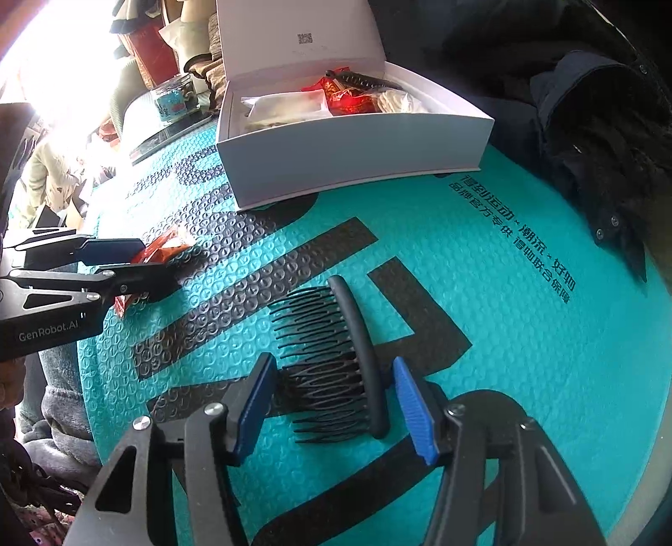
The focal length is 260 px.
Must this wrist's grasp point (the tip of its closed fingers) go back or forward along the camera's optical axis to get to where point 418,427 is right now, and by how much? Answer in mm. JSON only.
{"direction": "back", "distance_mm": 52}

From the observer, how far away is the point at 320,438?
0.358 feet

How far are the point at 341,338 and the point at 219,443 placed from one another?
83 millimetres

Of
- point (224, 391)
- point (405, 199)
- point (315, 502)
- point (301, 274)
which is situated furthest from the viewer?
point (405, 199)

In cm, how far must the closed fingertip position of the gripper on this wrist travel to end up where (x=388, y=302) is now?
4.4

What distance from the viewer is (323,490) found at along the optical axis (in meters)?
0.096

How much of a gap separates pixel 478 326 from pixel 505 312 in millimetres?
25

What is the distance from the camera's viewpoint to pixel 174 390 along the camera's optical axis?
11.6cm

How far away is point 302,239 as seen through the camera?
164mm

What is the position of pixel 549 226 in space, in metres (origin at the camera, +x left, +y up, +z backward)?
(-0.203, 0.060, -0.174)

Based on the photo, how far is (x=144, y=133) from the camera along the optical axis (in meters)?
0.313

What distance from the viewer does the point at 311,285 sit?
0.486ft

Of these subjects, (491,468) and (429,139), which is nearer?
(491,468)

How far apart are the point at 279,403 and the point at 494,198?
0.754 feet

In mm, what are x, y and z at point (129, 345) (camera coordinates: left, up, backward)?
(132, -35, -125)

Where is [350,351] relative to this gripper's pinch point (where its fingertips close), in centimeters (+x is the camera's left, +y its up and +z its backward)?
(-0.7, 0.5, 0.0)

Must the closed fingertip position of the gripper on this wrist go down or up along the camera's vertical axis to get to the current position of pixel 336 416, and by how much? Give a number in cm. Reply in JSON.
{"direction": "down", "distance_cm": 2.4}

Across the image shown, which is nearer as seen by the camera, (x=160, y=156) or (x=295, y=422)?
(x=295, y=422)

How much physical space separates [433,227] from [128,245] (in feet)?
0.731

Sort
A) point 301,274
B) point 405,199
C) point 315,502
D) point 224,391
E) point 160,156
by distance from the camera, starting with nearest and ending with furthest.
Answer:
1. point 315,502
2. point 224,391
3. point 301,274
4. point 405,199
5. point 160,156

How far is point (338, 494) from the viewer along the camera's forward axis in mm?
95

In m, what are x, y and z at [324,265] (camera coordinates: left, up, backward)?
(0.006, 0.015, -0.154)

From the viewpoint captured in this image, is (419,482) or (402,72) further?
(402,72)

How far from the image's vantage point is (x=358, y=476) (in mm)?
99

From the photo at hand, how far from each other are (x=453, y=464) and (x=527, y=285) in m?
0.149

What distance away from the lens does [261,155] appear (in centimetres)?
14.6
